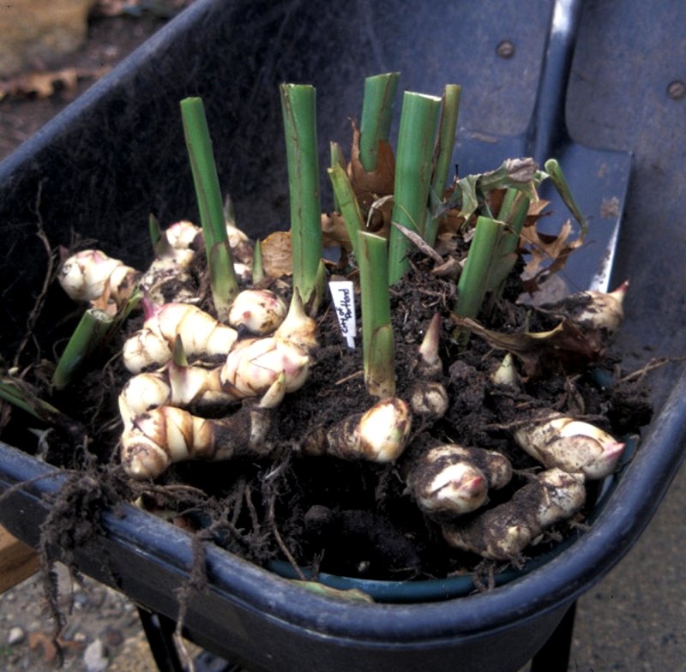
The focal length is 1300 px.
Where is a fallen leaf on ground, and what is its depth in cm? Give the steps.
Location: (51, 645)
Edge pixels: (28, 642), (81, 648)
Span in pixels = √((81 - 28)² + (648 - 642)²) = 53 px
True span ≈ 6.7 cm
Depth = focal length × true span / span in pixels = 1300 × 6.7 / 53 = 164.3 cm
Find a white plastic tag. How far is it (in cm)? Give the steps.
Location: (345, 309)
Edge pixels: (339, 280), (352, 347)
Span in pixels = √((352 - 339)² + (347 - 280)²) = 68 px
True span ≈ 5.7 cm
Depth = focal length × true span / span in pixels = 1300 × 5.7 / 68 = 109.0 cm
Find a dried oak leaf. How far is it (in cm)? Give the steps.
Location: (545, 346)
Edge pixels: (456, 324), (604, 353)
Span in pixels = √((604 - 456)² + (353 - 324)²) = 151 px
True span ≈ 12.7 cm
Depth = focal length × true span / span in pixels = 1300 × 12.7 / 151 = 109.3 cm
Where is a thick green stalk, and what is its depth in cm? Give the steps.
Location: (303, 185)
Edge pixels: (297, 84), (311, 310)
Span in pixels = √((311 - 297)² + (310 - 84)²) = 226 px
True span ≈ 19.0 cm
Depth = focal length × true span / span in pixels = 1300 × 19.0 / 226 = 109.3 cm
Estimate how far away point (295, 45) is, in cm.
149.5
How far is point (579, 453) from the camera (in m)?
1.01
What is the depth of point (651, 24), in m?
1.49
